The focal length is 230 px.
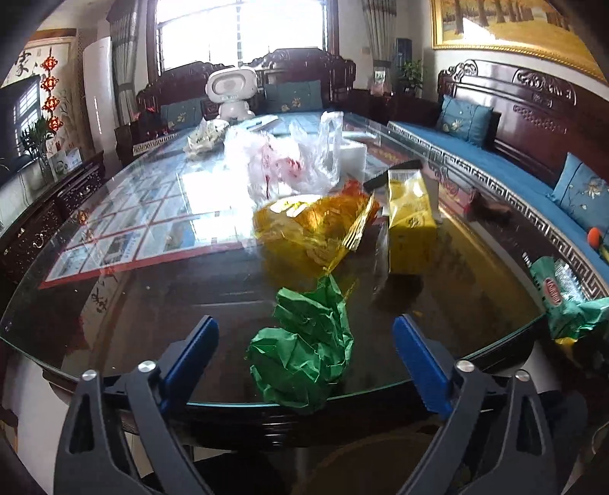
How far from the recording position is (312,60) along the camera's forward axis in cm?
164.7

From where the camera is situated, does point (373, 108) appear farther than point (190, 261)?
Yes

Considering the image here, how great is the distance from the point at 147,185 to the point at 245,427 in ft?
1.584

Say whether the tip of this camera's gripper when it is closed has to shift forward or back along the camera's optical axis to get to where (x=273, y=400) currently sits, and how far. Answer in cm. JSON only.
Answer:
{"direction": "back", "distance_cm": 2.6}

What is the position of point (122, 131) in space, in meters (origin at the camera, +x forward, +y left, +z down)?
(1.296, 1.528, -1.024)

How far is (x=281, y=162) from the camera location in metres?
0.253

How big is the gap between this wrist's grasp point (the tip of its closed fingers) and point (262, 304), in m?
0.054

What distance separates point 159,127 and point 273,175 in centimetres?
215.3

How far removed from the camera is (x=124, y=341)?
5.44 inches

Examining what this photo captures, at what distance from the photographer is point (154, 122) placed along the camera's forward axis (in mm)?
1511

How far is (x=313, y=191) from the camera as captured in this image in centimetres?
26.6

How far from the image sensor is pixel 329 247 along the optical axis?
0.169 meters

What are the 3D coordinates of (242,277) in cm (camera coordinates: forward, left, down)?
(19.7, 5.5, 2.0)

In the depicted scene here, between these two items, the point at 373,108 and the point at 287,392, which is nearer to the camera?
the point at 287,392

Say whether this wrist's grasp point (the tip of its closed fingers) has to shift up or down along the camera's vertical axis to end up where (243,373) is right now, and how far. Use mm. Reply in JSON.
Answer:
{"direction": "down", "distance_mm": 41}

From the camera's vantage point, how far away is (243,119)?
988 mm

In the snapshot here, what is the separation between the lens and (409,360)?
3.31 inches

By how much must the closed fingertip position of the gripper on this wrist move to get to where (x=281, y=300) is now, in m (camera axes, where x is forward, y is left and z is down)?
(0.006, 0.014, -0.007)

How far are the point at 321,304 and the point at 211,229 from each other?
0.175m

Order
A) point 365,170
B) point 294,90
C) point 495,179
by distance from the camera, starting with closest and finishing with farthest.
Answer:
point 365,170 → point 495,179 → point 294,90

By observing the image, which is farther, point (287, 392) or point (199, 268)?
point (199, 268)

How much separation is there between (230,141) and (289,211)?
0.147m

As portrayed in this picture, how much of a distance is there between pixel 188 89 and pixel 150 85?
460 millimetres

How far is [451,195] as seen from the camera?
1.058ft

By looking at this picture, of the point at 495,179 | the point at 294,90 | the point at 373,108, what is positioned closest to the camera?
the point at 495,179

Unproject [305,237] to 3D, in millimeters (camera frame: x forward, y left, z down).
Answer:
(172, 0, -12)

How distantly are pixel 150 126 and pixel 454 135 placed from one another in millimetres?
2428
